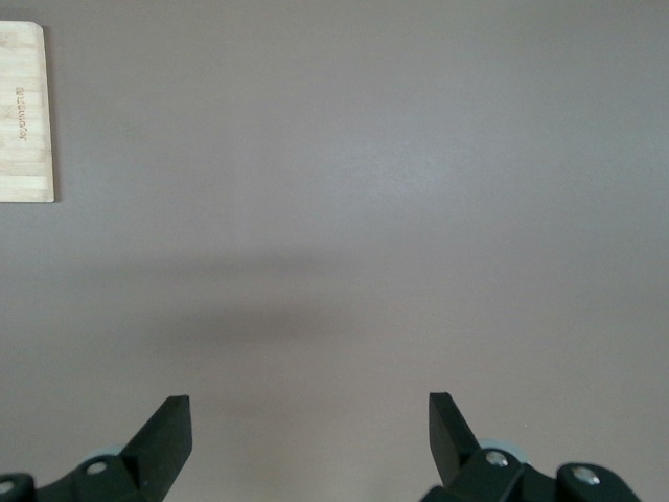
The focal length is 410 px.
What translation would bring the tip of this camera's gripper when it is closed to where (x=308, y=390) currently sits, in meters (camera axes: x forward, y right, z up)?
(0.450, -0.032, -0.150)

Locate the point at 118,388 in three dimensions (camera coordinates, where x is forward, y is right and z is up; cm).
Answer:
(60.9, -33.2, -20.6)

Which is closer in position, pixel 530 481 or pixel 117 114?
pixel 530 481

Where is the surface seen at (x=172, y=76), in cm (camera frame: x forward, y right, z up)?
(56.1, -22.9, 24.5)

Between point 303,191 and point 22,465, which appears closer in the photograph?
point 303,191

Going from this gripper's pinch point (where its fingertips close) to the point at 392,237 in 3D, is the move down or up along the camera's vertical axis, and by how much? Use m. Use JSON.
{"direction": "up", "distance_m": 0.081}

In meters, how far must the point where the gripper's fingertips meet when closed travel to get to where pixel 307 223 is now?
0.43

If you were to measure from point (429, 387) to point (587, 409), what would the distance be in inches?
9.93

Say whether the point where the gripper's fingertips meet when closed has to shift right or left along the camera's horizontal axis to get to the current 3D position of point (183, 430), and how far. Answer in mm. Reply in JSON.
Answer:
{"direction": "left", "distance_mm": 46}

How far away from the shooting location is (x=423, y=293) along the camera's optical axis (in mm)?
599

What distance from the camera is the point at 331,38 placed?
55.8 centimetres

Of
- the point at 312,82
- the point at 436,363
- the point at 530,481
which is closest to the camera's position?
the point at 530,481

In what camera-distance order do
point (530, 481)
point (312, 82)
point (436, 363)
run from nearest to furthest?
point (530, 481), point (312, 82), point (436, 363)

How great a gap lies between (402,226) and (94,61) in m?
0.49

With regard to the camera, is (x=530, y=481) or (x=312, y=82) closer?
(x=530, y=481)

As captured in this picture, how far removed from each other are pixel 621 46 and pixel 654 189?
21.0cm

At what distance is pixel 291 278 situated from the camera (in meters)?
0.59

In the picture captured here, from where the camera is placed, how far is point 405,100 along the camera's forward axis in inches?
22.37

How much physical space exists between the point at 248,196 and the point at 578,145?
481 millimetres

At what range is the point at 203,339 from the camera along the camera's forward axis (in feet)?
1.98

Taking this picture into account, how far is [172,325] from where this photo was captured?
60.0 cm

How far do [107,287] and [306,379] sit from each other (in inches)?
12.81

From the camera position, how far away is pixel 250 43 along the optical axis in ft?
1.83

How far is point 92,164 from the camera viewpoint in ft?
1.88

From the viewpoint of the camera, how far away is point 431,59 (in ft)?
1.84

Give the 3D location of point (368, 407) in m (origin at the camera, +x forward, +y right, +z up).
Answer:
(0.618, 0.048, -0.237)

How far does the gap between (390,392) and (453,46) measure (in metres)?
0.51
